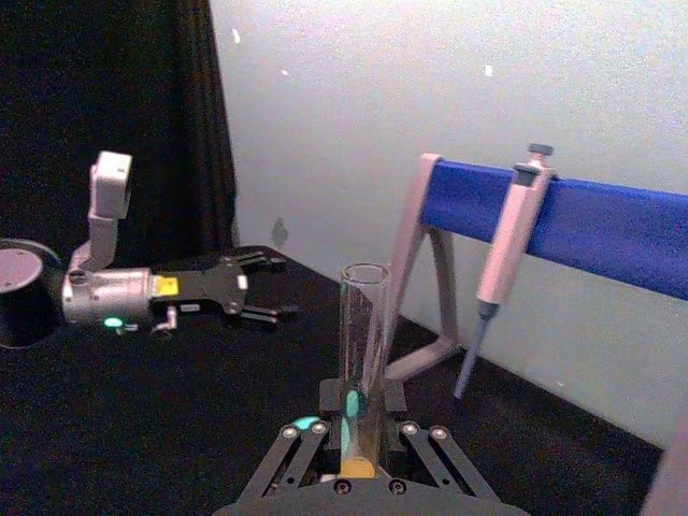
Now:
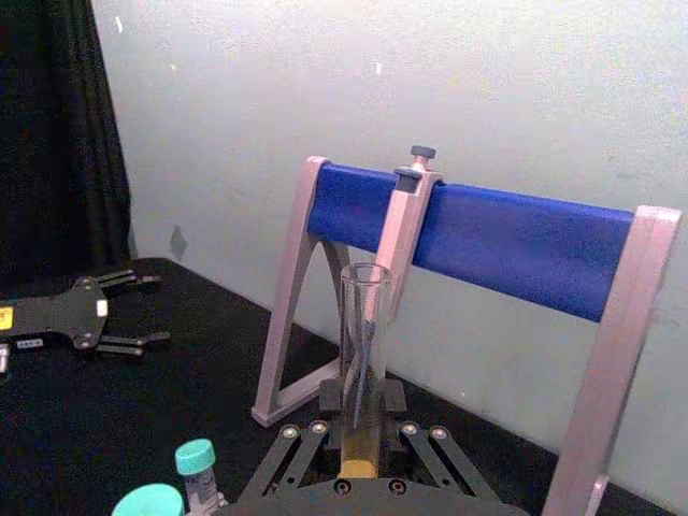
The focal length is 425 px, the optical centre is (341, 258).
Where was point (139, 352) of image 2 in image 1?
[274, 320]
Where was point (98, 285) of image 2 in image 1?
[237, 263]
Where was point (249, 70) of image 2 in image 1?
[359, 73]
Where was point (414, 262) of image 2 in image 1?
[527, 251]
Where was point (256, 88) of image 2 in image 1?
[364, 90]
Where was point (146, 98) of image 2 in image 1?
[257, 100]
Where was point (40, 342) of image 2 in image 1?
[197, 307]
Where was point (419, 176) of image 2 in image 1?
[538, 172]
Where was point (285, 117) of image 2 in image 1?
[391, 117]
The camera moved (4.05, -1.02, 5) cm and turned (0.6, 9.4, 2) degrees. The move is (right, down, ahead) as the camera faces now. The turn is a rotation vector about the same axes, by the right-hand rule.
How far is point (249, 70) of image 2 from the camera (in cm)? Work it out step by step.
In image 1: (359, 73)
Lens distortion: small
Corrected for the turn = (359, 73) rotated by (-0.6, -9.4, -2) degrees = (283, 78)
Shift in x = 283 - 249 = 34 px
Pixels from centre = 283 - 341 = -58 px
Depth = (focal length × move right - pixels from centre × move ahead) / shift = (425 × 4.05 - (-58) × 5) / 34 = (1721.25 - (-290)) / 34 = 2011.25 / 34 = 59.2 cm
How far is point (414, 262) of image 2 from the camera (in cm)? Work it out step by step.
In image 1: (527, 251)
Lens distortion: small
Corrected for the turn = (527, 251) rotated by (-0.6, -9.4, -2) degrees = (449, 251)
Shift in x = 449 - 414 = 35 px
Pixels from centre = 449 - 341 = 108 px
Depth = (focal length × move right - pixels from centre × move ahead) / shift = (425 × 4.05 - 108 × 5) / 35 = (1721.25 - 540) / 35 = 1181.25 / 35 = 33.8 cm
